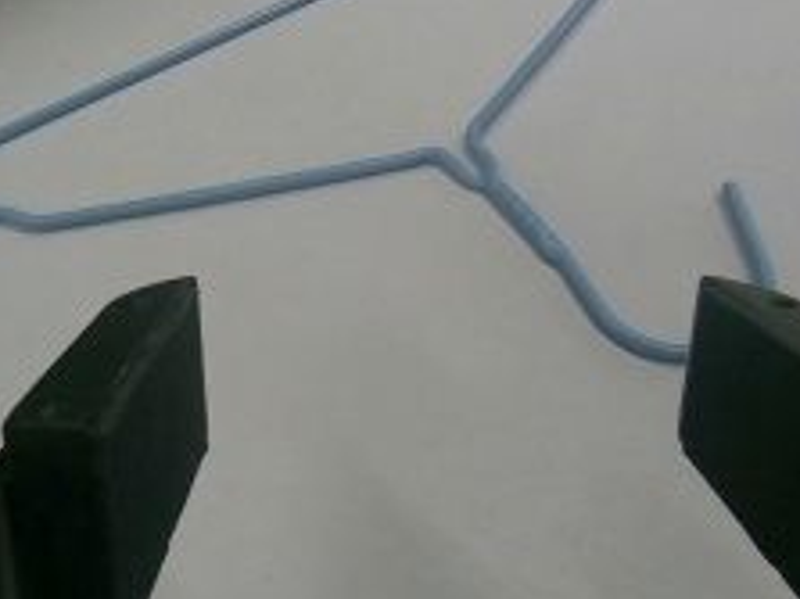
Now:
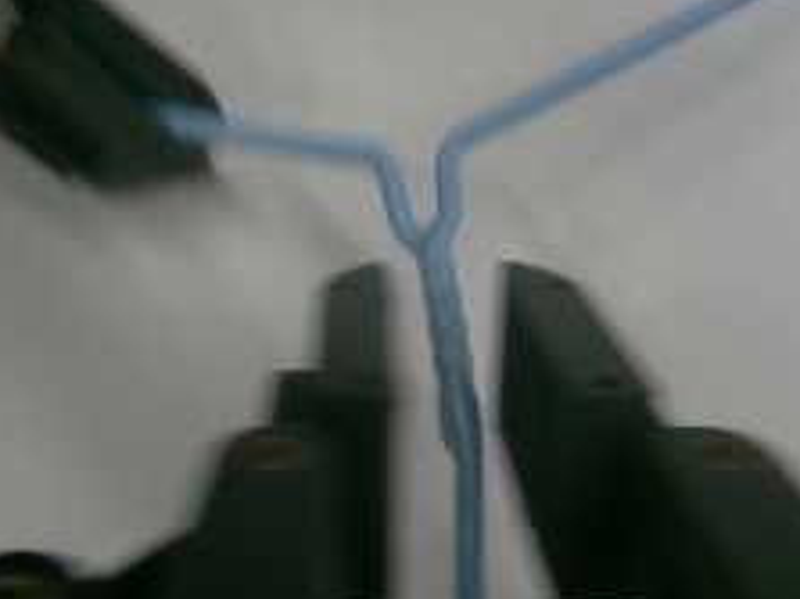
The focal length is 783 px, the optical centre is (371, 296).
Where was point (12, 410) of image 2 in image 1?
hidden
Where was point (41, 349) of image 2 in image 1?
hidden
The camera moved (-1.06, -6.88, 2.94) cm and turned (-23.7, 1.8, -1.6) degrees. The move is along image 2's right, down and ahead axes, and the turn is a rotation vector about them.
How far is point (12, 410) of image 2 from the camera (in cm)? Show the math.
Match in image 1: hidden, so can't triangulate
Depth: about 16.7 cm
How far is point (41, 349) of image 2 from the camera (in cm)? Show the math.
Match in image 1: hidden, so can't triangulate
Depth: about 16.9 cm
